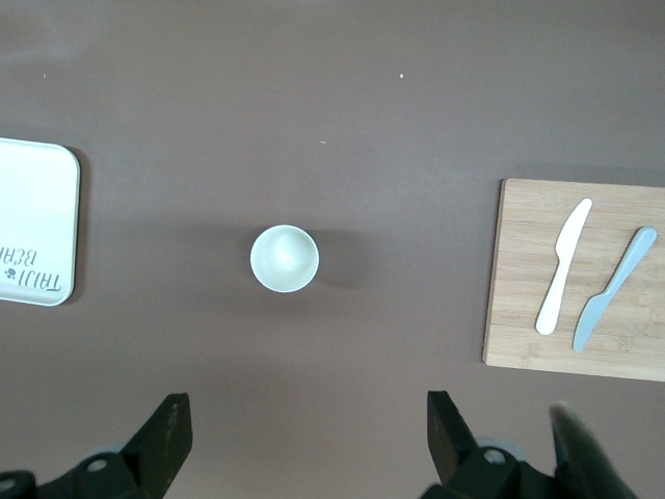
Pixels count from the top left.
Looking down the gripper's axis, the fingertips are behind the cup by 36.8 centimetres.
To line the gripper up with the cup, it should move 5.1 centimetres to the left and 1.3 centimetres up.
